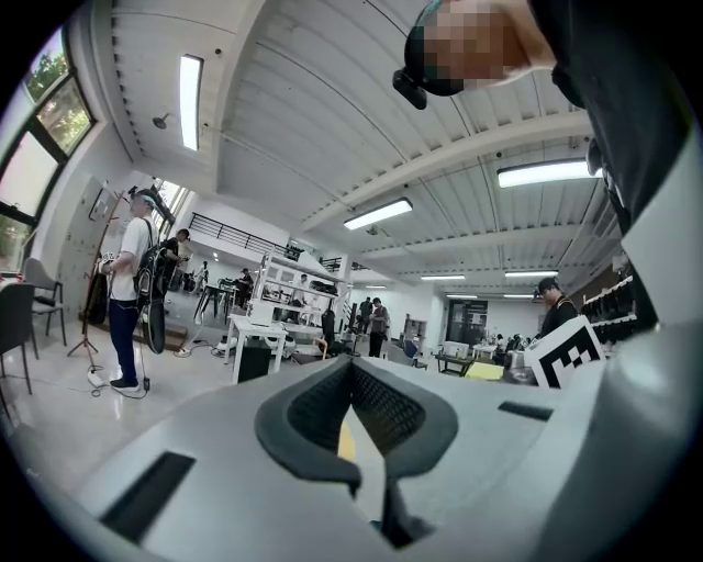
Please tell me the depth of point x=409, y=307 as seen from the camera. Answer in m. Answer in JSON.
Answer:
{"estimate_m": 5.33}
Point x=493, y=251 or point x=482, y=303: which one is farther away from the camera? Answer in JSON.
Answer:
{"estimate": "point x=482, y=303"}
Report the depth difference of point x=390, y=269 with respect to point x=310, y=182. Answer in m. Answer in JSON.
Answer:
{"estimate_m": 3.21}
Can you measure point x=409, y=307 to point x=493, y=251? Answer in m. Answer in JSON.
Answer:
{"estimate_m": 3.10}
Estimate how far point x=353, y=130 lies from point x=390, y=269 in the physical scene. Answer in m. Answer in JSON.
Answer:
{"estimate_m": 4.44}
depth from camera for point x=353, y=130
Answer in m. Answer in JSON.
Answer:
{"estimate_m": 1.34}
